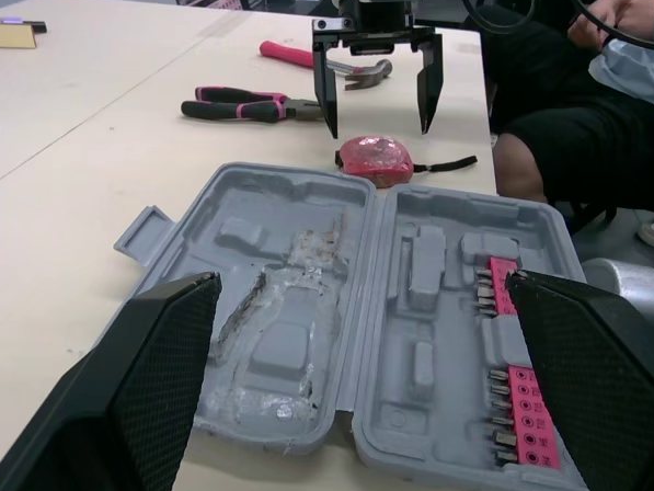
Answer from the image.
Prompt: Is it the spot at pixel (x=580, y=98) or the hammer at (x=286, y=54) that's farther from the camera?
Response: The spot at pixel (x=580, y=98).

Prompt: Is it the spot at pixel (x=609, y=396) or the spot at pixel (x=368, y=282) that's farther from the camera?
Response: The spot at pixel (x=368, y=282).

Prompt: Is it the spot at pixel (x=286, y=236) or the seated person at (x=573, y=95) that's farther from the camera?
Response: The seated person at (x=573, y=95).

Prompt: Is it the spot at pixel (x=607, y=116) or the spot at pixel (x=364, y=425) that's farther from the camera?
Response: The spot at pixel (x=607, y=116).

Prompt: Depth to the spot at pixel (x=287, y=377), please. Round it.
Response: I'd estimate 0.21 m.

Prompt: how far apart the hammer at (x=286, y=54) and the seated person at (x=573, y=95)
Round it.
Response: 0.70 m

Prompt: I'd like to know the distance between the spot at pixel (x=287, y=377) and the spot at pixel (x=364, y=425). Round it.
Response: About 0.05 m.

